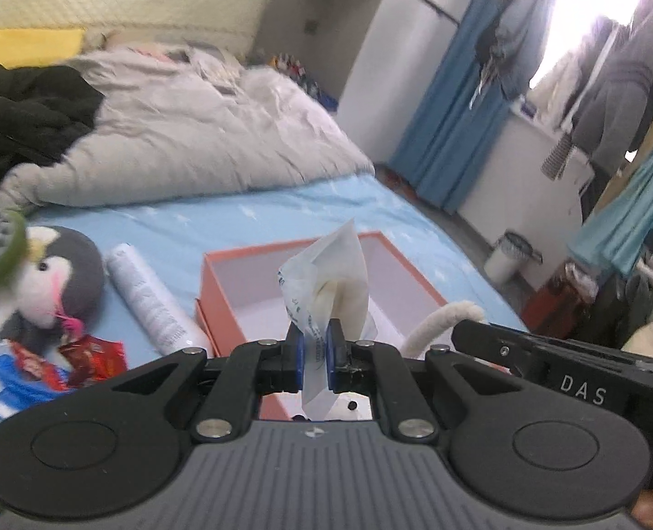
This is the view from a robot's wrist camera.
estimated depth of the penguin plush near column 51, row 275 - 301 mm
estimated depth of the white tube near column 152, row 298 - 394 mm
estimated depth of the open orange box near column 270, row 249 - 457 mm
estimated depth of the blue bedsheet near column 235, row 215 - 644 mm
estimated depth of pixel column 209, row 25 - 1381 mm
